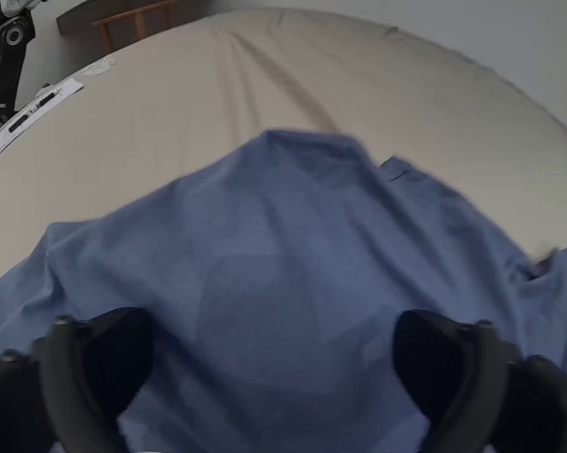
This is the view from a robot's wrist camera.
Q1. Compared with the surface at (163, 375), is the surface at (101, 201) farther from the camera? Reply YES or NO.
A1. YES

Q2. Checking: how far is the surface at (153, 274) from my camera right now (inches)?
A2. Depth: 4.4 inches.

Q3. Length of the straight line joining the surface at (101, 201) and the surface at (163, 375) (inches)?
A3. Somewhere around 5.6 inches.

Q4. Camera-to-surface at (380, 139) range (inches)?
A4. 8.3 inches.

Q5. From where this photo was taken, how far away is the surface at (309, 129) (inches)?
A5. About 8.2 inches from the camera.

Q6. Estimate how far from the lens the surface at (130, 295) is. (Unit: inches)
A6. Estimated at 4.1 inches.

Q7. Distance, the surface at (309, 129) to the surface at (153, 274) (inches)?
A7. Around 7.0 inches, point to point.

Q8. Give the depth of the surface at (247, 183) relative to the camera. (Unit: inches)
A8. Approximately 6.6 inches.

